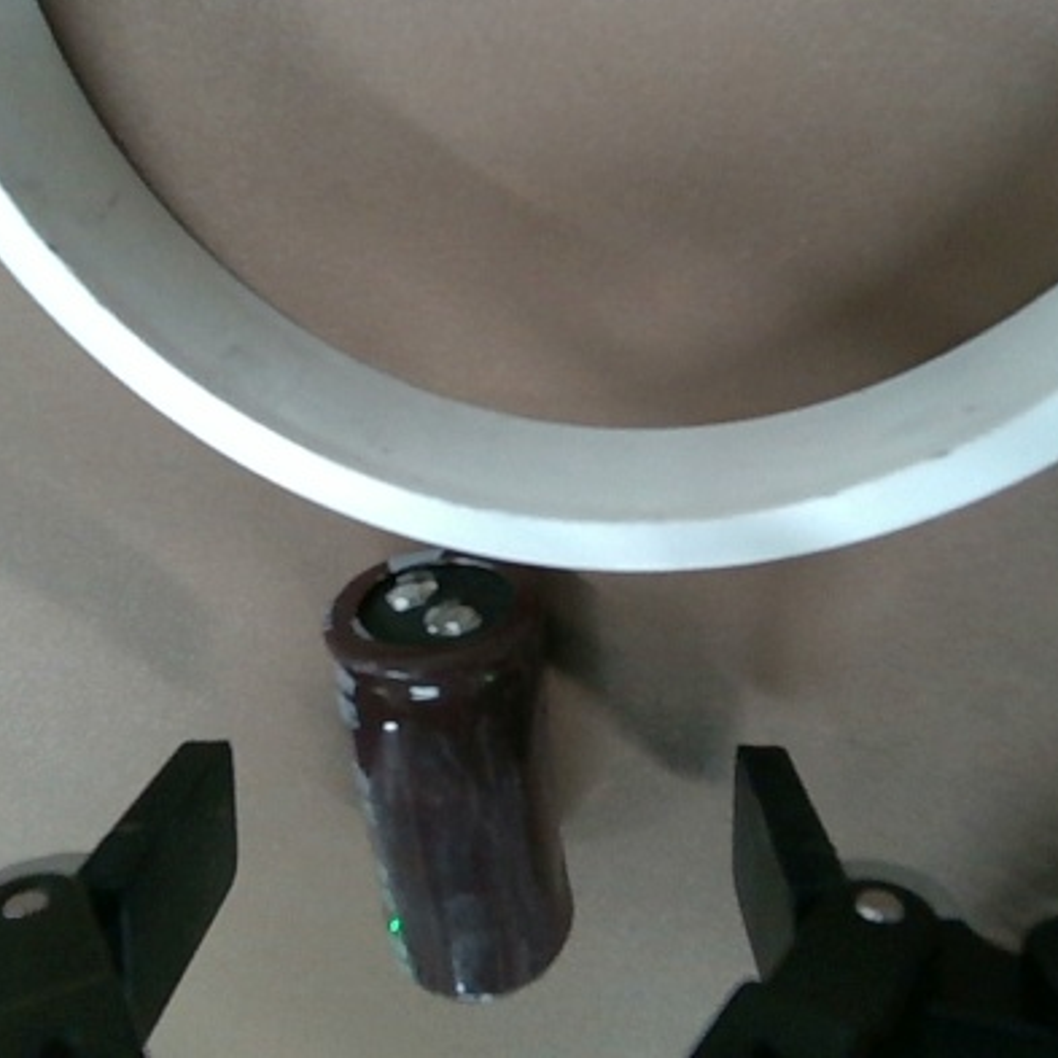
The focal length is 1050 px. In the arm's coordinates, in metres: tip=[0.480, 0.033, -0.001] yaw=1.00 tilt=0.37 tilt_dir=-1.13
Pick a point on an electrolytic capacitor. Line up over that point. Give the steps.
Electrolytic capacitor: at (450, 768)
Spot straight below the gripper: (481, 818)
Error right in the picture ≈ 0.000 m
Error up in the picture ≈ 0.024 m
Picture right, in the arm's axes = (cos(yaw), sin(yaw)) = (cos(1.00), sin(1.00)) = (0.540, 0.841)
Picture up, in the arm's axes = (-sin(yaw), cos(yaw)) = (-0.841, 0.540)
Move = error right × picture right + error up × picture up = 0.000 × (0.540, 0.841) + 0.024 × (-0.841, 0.540) = (-0.020, 0.013) m
Target = tip + move = (0.480, 0.033) + (-0.020, 0.013) = (0.460, 0.046) m
Length of the move = √((-0.020)² + 0.013²) = 0.024 m
Already lined up (within 0.02 m)? 0.024 ≥ 0.02, so no
